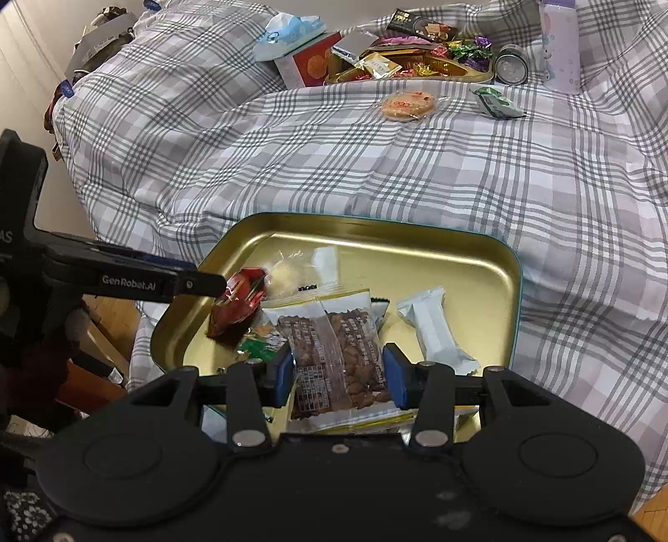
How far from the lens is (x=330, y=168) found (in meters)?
0.360

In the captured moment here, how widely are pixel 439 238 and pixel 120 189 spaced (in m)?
0.539

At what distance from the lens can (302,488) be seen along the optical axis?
4.4cm

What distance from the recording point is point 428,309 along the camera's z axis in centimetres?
22.6

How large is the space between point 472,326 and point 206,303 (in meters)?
0.273

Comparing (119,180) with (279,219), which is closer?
(279,219)

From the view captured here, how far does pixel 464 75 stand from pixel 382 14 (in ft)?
0.932

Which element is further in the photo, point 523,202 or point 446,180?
point 446,180

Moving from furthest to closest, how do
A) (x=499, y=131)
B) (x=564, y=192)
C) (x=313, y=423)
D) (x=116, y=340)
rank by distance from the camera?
(x=116, y=340), (x=499, y=131), (x=564, y=192), (x=313, y=423)

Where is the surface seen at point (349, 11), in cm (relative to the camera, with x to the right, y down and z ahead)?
(1.4, -57.7, 50.3)

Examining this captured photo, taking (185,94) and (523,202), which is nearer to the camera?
(523,202)

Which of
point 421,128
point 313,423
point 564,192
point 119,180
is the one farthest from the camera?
point 119,180

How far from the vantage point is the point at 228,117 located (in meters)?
0.506

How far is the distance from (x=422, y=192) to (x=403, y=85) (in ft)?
0.805

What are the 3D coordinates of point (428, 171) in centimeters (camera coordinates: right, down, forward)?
(8.9, -10.7, 30.6)

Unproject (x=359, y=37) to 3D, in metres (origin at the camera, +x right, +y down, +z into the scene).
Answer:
(0.032, -0.463, 0.482)

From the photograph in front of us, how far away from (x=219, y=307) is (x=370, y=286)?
0.471ft

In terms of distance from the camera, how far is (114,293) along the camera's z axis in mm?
138

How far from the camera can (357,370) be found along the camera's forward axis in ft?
0.421

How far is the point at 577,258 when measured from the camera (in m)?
0.198

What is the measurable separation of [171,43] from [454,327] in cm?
70.5

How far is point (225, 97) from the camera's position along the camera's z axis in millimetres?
506

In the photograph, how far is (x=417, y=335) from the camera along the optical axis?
0.754ft
